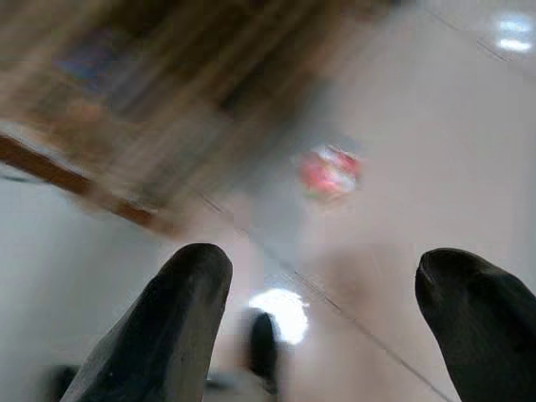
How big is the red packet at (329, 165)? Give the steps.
True span: about 9.8 cm
Endpoints: (329, 146), (329, 200)
Span in the image = 200 - 146 = 54 px
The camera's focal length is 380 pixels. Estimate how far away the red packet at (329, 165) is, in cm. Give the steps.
Depth = focal length * true span / span in the image = 380 * 9.8 / 54 = 69.0 cm
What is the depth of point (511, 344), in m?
0.064
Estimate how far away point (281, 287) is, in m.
0.674
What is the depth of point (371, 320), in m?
0.653
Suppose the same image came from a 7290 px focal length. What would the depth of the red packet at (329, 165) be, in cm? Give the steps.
Depth = focal length * true span / span in the image = 7290 * 9.8 / 54 = 1323.0 cm
